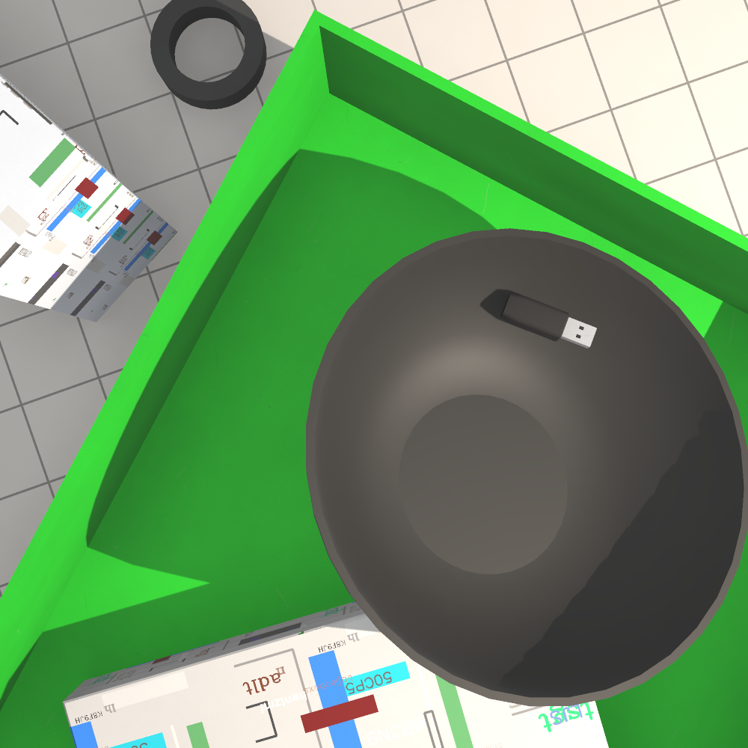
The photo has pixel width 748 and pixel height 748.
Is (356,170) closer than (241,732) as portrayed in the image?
No

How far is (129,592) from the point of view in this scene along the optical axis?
2.109ft

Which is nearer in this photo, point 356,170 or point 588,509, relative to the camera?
point 588,509

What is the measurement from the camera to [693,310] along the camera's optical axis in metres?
0.645

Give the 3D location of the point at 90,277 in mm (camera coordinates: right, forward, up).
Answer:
(-108, 572, 37)

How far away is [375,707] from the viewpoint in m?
0.595

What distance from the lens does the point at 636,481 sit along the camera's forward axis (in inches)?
23.65

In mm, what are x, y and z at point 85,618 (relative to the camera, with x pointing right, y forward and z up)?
(-123, 643, -104)

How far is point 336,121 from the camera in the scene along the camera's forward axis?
646mm

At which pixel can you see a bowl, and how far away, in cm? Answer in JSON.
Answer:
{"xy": [527, 470], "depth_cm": 60.0}

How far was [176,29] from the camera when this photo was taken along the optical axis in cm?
63.8

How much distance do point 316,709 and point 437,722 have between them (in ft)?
0.157

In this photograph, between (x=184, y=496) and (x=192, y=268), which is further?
(x=184, y=496)

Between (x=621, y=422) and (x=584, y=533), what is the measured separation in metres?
0.047

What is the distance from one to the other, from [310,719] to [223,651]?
0.145 ft

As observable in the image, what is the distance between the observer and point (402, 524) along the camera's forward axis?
577 mm

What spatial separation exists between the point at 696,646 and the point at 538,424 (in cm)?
12.5

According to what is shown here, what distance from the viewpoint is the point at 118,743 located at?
1.953ft
